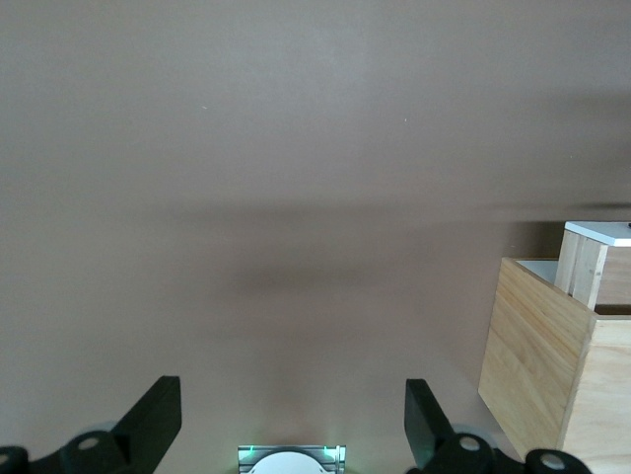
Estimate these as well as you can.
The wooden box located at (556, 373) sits 465 mm from the camera.
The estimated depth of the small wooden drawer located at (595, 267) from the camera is 420 mm.
